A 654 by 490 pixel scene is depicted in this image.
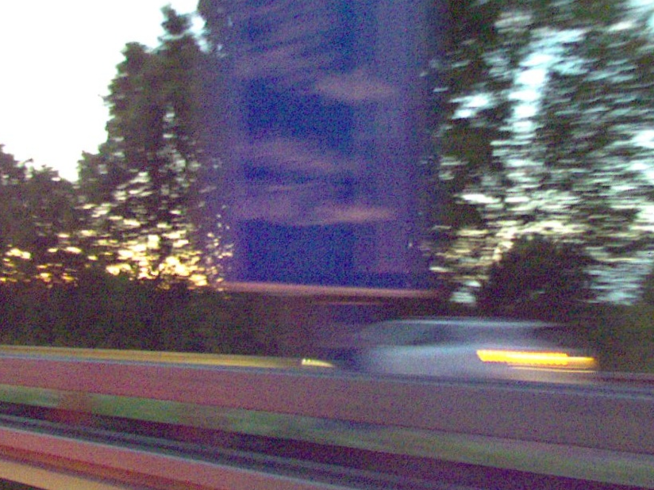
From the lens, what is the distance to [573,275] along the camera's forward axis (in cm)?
1998

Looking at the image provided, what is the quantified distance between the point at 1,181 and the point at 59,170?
5422mm

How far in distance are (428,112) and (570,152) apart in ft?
45.4

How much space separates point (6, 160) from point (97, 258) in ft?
28.4

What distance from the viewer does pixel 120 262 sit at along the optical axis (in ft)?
85.6

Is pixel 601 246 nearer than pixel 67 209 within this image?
Yes

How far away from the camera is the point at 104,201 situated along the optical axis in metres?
25.8

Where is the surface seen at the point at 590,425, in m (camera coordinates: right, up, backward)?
(3.61, -2.42, -11.02)

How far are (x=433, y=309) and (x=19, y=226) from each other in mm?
27463

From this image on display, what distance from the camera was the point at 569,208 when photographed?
648 inches

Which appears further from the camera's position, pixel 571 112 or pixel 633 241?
pixel 633 241

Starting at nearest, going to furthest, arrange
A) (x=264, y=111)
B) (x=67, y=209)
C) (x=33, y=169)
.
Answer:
1. (x=264, y=111)
2. (x=67, y=209)
3. (x=33, y=169)

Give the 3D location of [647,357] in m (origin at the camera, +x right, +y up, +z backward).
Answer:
(4.51, -1.57, -11.42)

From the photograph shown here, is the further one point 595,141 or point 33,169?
point 33,169

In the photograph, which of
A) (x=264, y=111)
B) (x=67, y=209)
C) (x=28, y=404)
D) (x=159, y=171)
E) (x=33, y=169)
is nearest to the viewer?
(x=264, y=111)

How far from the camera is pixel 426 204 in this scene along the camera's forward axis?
6318 millimetres

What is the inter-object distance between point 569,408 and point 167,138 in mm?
15793

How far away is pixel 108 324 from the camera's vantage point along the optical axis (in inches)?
1114

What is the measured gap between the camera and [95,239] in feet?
99.9

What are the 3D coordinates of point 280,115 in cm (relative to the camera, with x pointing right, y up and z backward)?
(-29, 77, -487)

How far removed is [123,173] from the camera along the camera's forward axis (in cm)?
2540

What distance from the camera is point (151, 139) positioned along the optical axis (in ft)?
75.2

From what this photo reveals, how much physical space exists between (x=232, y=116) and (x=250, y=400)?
1282cm
